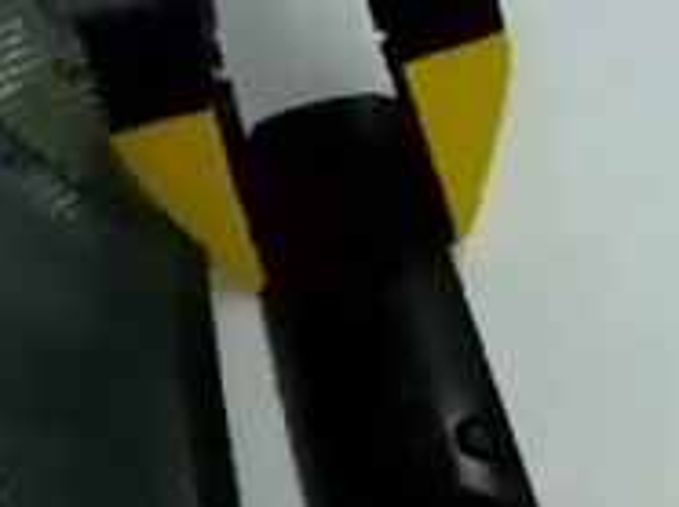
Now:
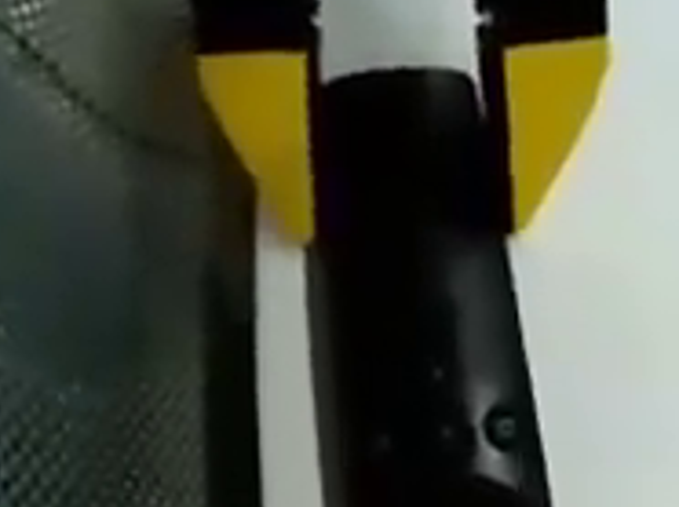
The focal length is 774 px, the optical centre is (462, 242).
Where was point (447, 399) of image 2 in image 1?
[415, 416]
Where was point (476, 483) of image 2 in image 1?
[457, 494]
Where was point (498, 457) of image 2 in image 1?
[476, 467]
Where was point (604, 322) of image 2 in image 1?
[559, 315]
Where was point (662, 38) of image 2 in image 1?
[587, 14]
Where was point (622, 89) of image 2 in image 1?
[538, 79]
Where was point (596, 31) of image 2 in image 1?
[493, 29]
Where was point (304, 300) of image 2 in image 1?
[265, 341]
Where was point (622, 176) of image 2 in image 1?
[561, 165]
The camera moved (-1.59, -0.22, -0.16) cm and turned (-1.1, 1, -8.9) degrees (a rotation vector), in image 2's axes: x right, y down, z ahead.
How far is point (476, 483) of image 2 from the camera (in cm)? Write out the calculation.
Same point in image 1: (457, 494)
Lens distortion: too large to triangulate
Depth by eye ≈ 14.2 cm
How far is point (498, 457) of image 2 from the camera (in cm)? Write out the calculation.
Same point in image 1: (476, 467)
Lens distortion: too large to triangulate
Depth by eye ≈ 14.5 cm
